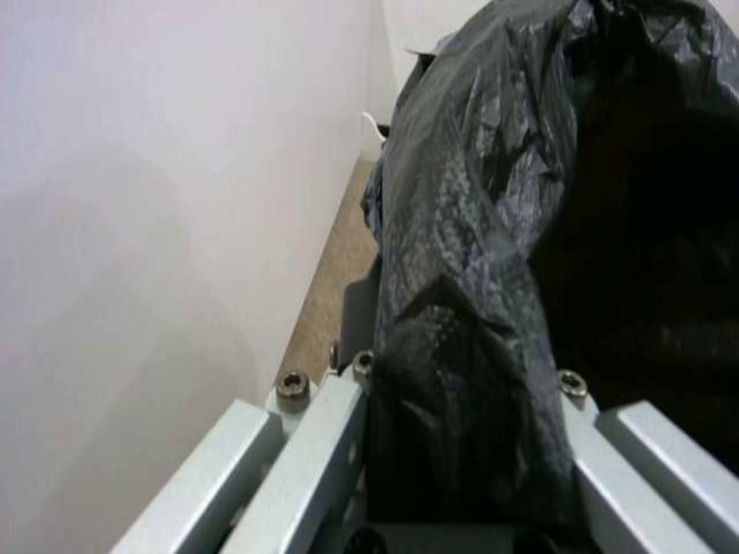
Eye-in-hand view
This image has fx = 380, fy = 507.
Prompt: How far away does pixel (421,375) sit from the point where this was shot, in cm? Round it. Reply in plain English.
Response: In this image, the depth of pixel (421,375) is roughly 8 cm.

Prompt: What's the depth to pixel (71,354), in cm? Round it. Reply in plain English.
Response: Pixel (71,354) lies at roughly 20 cm from the camera.

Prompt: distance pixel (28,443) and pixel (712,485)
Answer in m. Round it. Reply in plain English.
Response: The 3D distance between pixel (28,443) and pixel (712,485) comes to 0.26 m.

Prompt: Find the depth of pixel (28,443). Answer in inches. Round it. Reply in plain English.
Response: Pixel (28,443) lies at roughly 7 in from the camera.

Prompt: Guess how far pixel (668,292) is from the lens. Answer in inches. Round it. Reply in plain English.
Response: Pixel (668,292) is at a depth of 7 in.

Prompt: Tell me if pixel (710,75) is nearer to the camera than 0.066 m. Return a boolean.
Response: false

